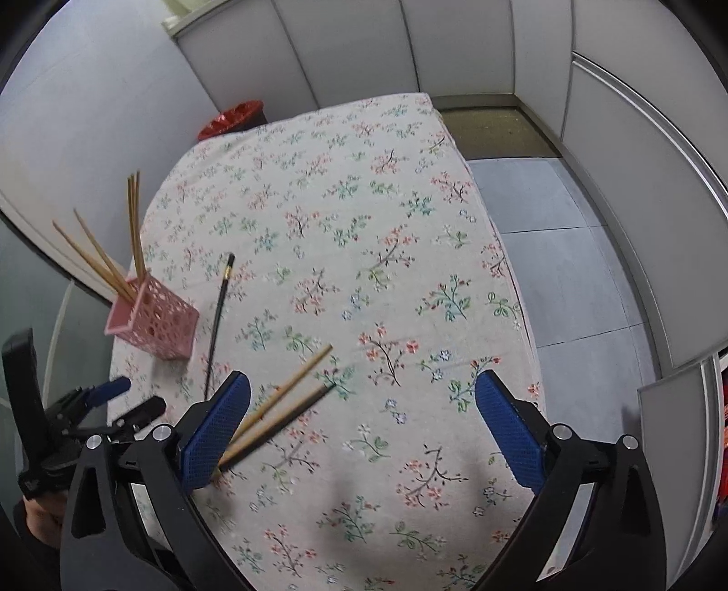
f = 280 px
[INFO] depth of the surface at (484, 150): 777mm.
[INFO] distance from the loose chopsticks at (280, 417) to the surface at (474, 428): 169mm.
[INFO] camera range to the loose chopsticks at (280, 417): 235mm.
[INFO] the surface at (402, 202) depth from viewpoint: 321mm.
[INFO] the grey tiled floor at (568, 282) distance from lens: 524mm.
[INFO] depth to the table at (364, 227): 317mm.
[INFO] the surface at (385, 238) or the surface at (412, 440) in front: The surface at (412, 440).
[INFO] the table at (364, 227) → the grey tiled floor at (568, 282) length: 519mm.
